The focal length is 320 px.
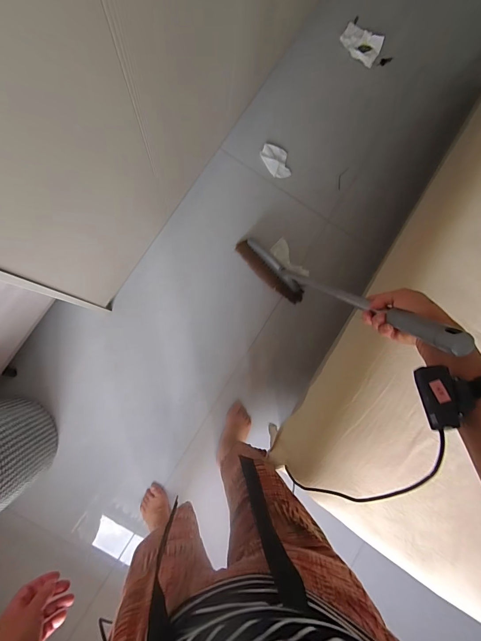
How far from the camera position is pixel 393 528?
2.335 ft

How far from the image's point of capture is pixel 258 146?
130.4 cm

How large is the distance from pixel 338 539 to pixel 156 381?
2.804 feet

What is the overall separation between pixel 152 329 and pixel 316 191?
0.87 metres

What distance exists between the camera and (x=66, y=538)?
4.014 feet

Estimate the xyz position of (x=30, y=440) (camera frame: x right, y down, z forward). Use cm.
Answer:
(-63.8, 36.4, 97.9)

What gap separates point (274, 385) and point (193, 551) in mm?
715

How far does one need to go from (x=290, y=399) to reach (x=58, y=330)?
2.901ft

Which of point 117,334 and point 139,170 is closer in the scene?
point 139,170

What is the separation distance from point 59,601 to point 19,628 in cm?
8.6

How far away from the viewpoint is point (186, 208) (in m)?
1.19

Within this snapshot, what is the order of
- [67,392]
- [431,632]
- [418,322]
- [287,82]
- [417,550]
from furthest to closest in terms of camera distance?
[287,82]
[67,392]
[431,632]
[417,550]
[418,322]

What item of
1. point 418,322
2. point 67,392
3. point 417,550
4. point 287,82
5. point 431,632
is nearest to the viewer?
point 418,322

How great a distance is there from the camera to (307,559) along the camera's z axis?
0.46 metres

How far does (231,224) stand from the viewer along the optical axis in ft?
4.05

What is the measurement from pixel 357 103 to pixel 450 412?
159.3 cm

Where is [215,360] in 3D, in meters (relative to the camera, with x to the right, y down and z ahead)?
(-0.096, 0.152, 1.224)

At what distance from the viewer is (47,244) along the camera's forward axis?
746 mm

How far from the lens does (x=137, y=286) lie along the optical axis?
3.965 ft

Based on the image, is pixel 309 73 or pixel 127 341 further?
pixel 309 73

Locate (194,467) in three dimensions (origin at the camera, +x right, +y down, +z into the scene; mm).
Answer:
(-165, 524, 1151)

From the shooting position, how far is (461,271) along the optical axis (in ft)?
2.63

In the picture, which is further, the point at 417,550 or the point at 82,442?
the point at 82,442
